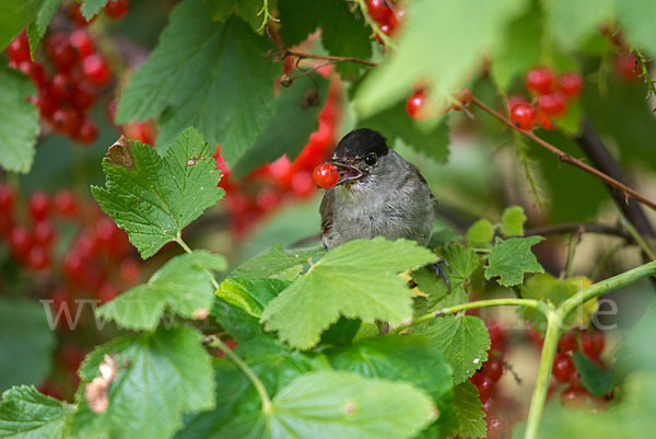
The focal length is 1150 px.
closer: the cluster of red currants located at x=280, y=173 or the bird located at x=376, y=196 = bird
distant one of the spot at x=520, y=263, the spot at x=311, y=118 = spot at x=311, y=118
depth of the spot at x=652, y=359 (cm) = 30
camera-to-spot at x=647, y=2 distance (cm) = 30
